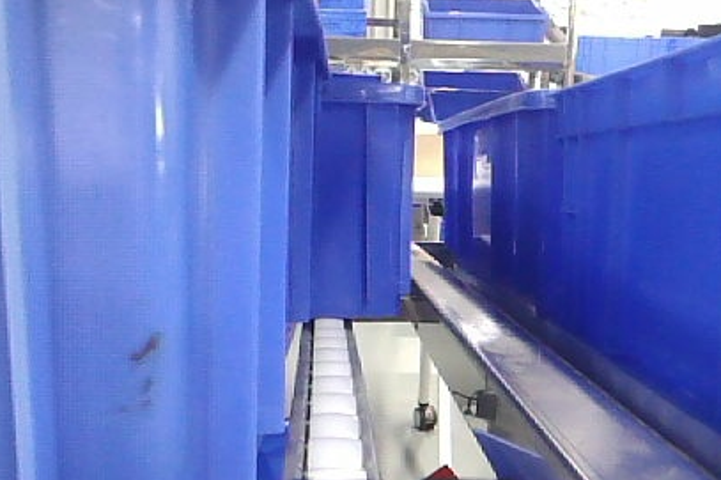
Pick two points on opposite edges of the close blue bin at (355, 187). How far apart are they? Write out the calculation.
Actual span ≈ 17.7 cm
Edges: (346, 315), (363, 77)
Apparent span = √((363 − 346)² + (315 − 77)²) = 239 px
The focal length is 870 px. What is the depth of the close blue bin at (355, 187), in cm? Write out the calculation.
Distance from the camera = focal length × actual span ÷ apparent span = 870 × 17.7 ÷ 239 = 64.4 cm
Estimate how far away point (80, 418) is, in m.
0.156
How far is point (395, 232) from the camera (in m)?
0.626
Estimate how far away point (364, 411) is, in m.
0.472
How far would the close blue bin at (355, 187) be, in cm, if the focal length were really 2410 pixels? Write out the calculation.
Distance from the camera = focal length × actual span ÷ apparent span = 2410 × 17.7 ÷ 239 = 178.5 cm
